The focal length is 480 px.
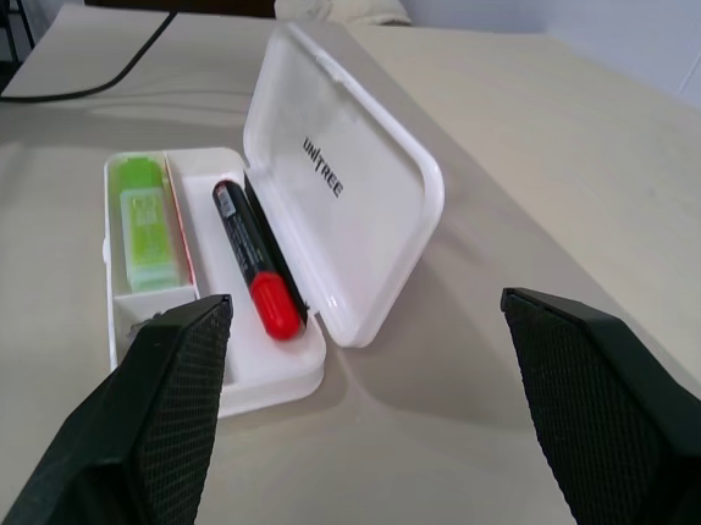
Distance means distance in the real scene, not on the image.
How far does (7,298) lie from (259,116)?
178 millimetres

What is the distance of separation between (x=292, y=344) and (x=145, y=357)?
16.2cm

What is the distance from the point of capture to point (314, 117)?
0.250 m

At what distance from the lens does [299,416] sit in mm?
205

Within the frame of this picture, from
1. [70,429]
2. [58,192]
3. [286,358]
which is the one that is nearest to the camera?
[70,429]

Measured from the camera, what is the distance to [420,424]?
0.683ft

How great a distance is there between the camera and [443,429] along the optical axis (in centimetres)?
20.7

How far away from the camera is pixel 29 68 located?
16.71 inches

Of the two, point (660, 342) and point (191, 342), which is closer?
point (191, 342)

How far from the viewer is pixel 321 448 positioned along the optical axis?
0.635 feet

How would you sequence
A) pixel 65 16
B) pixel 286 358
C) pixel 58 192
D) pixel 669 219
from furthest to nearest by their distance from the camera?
pixel 65 16 > pixel 669 219 > pixel 58 192 > pixel 286 358

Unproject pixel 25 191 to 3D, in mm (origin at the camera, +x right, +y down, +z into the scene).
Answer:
(-204, -45, 292)

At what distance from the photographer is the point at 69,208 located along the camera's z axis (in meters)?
0.287

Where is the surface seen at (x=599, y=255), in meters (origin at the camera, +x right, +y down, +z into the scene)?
(0.171, -0.005, 0.337)

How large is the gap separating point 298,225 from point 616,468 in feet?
0.688

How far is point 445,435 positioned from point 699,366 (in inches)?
6.29

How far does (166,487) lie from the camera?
0.063 m

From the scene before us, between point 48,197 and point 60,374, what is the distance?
13.9 cm

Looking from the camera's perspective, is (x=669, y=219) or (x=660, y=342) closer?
(x=660, y=342)

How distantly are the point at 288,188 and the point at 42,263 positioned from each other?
13.9cm

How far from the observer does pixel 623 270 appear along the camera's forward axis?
328 millimetres

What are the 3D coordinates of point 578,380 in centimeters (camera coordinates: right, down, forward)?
(3.5, 1.8, 7.5)
